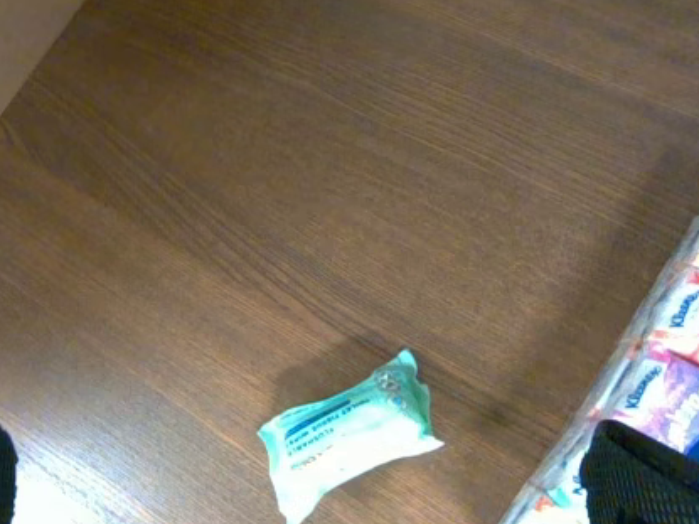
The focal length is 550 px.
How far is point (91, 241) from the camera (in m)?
0.462
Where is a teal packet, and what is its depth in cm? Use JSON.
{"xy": [341, 435], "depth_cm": 33.8}
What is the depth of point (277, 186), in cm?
44.6
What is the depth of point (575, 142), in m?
0.411
